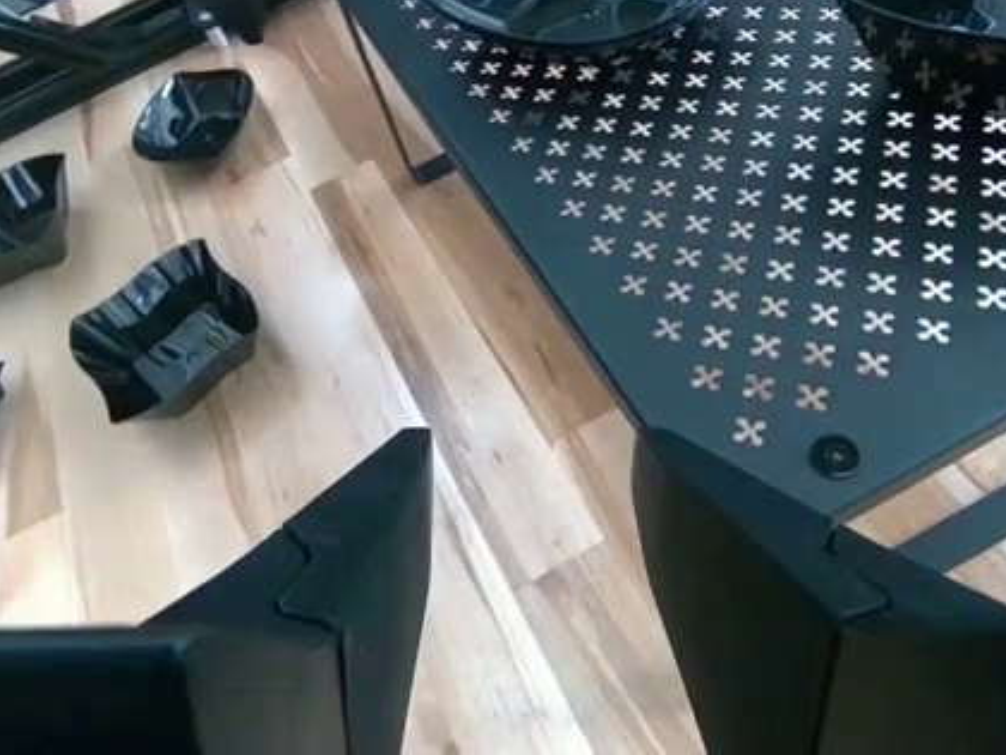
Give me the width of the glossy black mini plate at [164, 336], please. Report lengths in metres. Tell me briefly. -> The width across the glossy black mini plate at [164, 336] works out to 0.088 metres.
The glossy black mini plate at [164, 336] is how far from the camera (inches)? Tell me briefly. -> The distance from the camera to the glossy black mini plate at [164, 336] is 16.7 inches.
